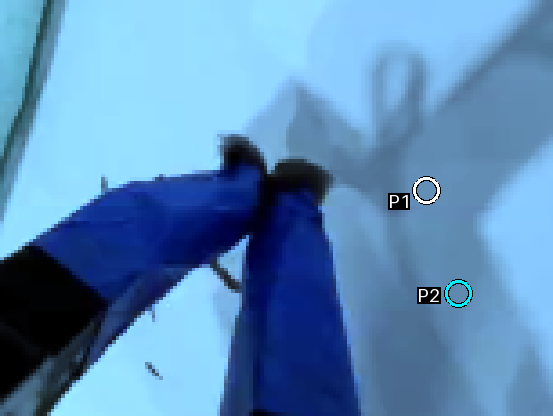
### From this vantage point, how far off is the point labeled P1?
0.176m

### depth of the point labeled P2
0.175m

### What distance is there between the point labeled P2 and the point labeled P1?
0.024m

